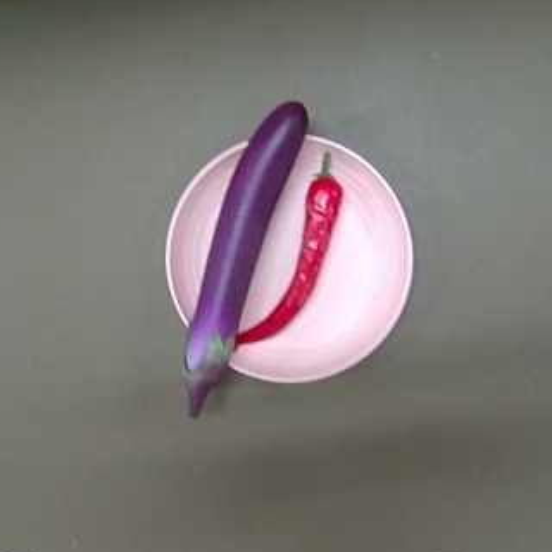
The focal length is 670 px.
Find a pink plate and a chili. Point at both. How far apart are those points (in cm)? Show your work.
Pink plate: pixel (371, 271), depth ≈ 54.5 cm
Chili: pixel (307, 254), depth ≈ 53.2 cm
Offset in the image plane ≈ 5.4 cm
Depth offset = 54.5 - 53.2 = 1.3 cm
Straight-line distance = √(offset in the image plane² + depth offset²) = √(5.4² + 1.3²) = 5.6 cm
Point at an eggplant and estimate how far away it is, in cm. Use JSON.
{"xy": [240, 245], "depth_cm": 50.5}
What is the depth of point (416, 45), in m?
0.536
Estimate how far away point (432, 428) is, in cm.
56.2
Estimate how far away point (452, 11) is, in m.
0.531
